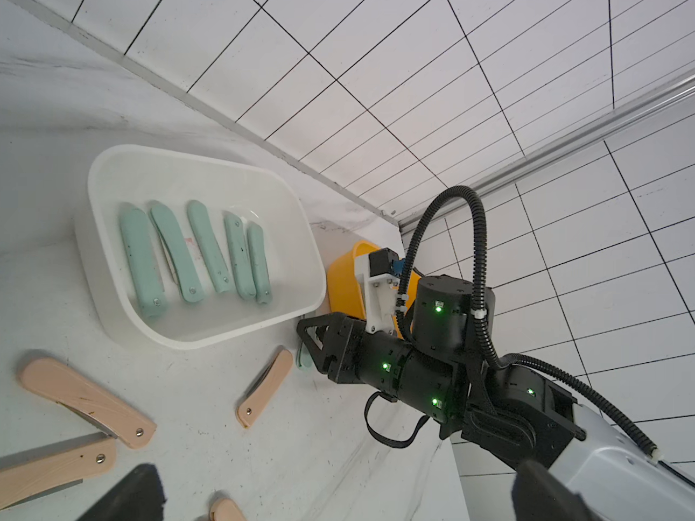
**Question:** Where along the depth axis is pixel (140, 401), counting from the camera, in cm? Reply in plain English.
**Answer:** The depth is 28.2 cm.

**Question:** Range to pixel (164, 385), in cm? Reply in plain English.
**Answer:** Around 30.3 cm.

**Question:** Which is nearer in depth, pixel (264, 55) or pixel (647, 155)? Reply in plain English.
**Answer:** Pixel (264, 55).

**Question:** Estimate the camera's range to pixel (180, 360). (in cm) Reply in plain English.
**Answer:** Its depth is about 32.2 cm.

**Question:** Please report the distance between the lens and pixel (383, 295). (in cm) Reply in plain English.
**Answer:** That's 41.5 cm.

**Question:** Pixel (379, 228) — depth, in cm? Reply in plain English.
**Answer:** The camera is 79.6 cm from pixel (379, 228).

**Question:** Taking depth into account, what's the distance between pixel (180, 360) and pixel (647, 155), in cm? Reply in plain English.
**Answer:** About 83.9 cm.

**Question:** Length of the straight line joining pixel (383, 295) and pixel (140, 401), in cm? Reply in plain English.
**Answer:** That's roughly 25.7 cm.

